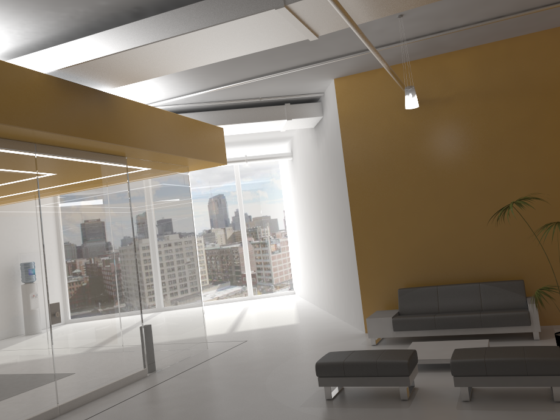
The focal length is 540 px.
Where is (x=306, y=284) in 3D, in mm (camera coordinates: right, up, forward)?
(736, -2043, 14858)

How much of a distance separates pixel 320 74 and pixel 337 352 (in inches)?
197

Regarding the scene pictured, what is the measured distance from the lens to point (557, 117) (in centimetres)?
820

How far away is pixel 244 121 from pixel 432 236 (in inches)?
165

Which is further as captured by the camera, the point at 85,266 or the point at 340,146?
the point at 340,146

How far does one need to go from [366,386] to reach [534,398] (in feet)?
5.21

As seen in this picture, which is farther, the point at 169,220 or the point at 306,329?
the point at 306,329

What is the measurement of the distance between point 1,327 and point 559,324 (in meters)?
7.63

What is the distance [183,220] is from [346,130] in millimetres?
3259

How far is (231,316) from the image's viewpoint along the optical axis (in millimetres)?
13541

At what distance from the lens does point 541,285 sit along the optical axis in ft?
27.1

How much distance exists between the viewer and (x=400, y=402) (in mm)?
5435

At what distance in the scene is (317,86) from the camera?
995cm

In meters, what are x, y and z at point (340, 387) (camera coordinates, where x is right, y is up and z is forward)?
(0.69, -2.03, 6.17)

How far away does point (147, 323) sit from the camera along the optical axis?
8.12 meters

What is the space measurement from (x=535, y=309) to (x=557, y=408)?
2.80 metres

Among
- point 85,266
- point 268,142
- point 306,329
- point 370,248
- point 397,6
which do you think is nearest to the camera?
point 397,6

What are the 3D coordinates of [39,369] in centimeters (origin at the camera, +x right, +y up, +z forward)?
(-278, -184, 622)

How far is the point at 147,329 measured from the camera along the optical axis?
319 inches

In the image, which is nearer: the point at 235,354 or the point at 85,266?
the point at 85,266

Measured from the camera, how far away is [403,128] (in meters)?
9.10

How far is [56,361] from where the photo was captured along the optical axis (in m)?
6.47

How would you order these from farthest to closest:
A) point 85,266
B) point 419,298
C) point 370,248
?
1. point 370,248
2. point 419,298
3. point 85,266
